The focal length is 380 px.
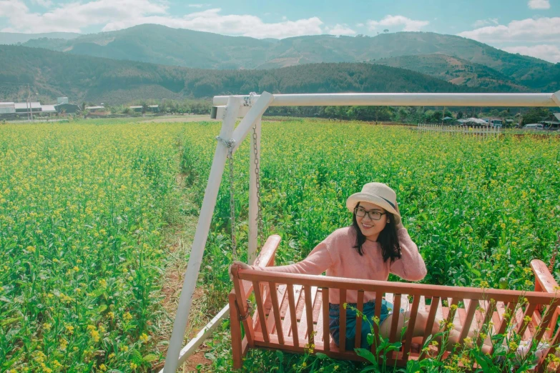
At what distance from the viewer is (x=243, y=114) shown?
9.64 ft

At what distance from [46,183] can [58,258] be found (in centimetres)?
391

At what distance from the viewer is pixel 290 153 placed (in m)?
11.2

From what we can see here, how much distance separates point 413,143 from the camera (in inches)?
583

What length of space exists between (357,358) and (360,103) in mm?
1795

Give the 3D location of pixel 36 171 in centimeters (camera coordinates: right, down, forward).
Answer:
(-534, -34, 839)

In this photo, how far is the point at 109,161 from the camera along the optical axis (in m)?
9.88

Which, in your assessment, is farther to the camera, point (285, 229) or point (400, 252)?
point (285, 229)

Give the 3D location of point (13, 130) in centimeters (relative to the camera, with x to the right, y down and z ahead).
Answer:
(-1472, -310, 2106)

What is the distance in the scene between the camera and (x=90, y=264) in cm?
382

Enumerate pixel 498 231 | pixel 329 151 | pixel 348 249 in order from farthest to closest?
pixel 329 151, pixel 498 231, pixel 348 249

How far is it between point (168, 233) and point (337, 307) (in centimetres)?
399

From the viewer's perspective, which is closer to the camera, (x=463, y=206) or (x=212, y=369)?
(x=212, y=369)

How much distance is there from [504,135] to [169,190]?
19482mm

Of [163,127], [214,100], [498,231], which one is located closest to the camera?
[214,100]

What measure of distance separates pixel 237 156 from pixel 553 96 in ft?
28.7

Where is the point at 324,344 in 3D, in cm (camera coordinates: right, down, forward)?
(29, 104, 251)

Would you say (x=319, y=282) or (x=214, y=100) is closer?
(x=319, y=282)

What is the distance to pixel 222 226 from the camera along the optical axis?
6238 millimetres

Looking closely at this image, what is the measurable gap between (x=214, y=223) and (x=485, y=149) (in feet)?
35.3

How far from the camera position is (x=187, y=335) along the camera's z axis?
3.54m

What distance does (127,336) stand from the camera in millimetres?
3072

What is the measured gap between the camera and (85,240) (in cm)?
420
